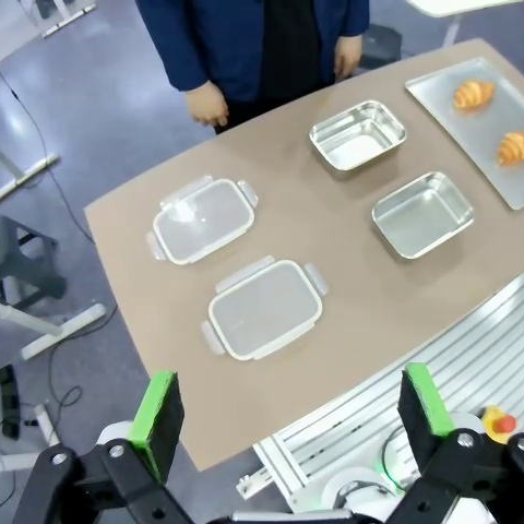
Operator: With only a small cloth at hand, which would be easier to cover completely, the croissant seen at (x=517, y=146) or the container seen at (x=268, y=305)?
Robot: The croissant.
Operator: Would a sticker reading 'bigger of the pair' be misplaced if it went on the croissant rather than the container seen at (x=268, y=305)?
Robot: Yes.
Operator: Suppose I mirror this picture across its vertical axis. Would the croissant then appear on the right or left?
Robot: Left.
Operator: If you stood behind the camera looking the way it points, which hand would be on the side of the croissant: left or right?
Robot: Right.
